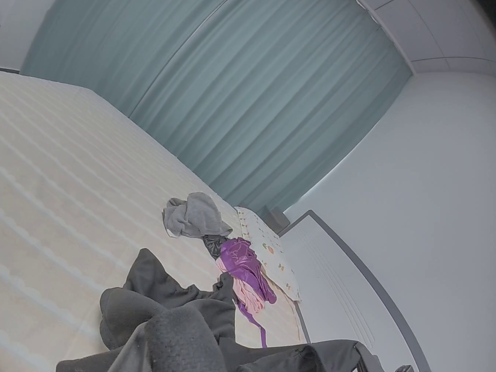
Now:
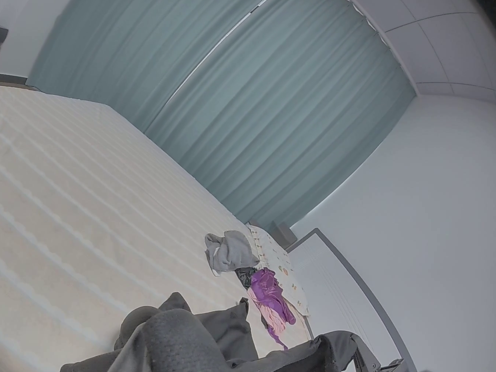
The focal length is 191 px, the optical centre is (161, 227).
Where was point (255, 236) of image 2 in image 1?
[242, 216]
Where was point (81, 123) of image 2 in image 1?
[51, 97]
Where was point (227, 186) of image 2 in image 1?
[215, 168]
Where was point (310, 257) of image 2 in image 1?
[303, 239]
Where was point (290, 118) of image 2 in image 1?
[278, 95]
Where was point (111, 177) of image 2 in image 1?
[64, 136]
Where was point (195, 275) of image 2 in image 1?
[139, 228]
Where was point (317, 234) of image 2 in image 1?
[311, 215]
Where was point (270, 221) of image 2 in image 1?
[262, 206]
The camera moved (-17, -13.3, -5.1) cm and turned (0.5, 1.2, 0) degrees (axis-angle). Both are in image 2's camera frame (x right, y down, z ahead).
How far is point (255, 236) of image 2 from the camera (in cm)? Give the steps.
Same point in image 1: (242, 216)
Lens distortion: too large to triangulate
Estimated depth ≈ 135.4 cm
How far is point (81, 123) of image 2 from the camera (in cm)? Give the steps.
Same point in image 1: (51, 97)
Lens distortion: too large to triangulate
Estimated depth ≈ 74.5 cm
